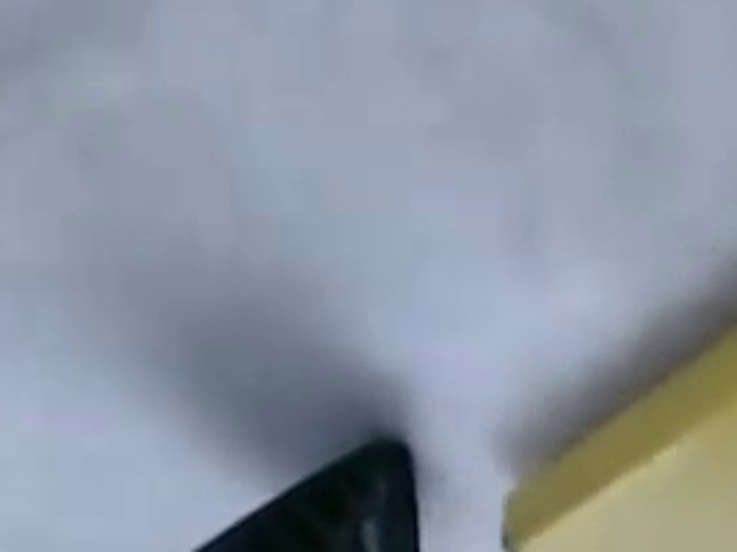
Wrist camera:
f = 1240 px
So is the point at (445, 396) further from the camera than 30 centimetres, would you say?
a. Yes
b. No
b. No
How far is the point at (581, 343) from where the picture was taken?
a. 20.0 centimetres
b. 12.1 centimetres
b. 12.1 centimetres
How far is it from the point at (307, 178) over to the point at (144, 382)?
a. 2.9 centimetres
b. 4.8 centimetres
a. 2.9 centimetres
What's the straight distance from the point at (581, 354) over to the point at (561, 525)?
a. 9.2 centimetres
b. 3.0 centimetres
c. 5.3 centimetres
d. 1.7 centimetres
d. 1.7 centimetres
